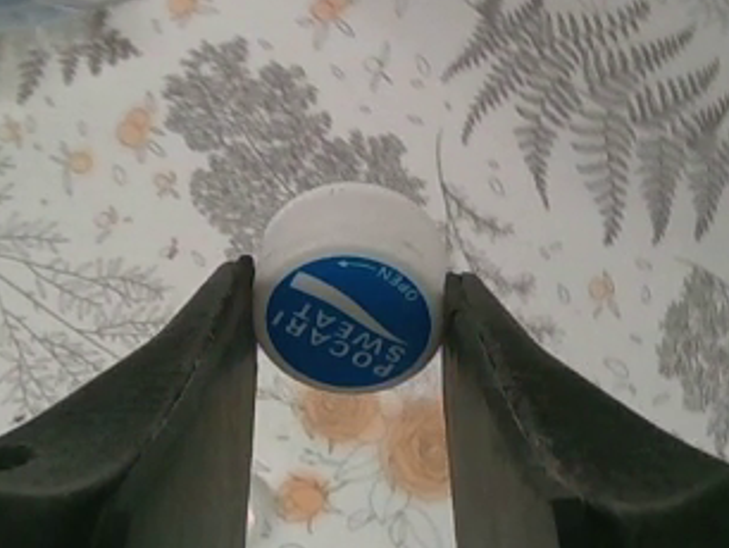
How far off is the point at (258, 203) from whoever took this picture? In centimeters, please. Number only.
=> 38.8
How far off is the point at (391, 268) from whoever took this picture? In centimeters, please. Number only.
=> 13.2
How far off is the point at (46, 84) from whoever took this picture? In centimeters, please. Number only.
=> 39.0
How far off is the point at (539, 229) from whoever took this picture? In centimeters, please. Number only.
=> 38.7
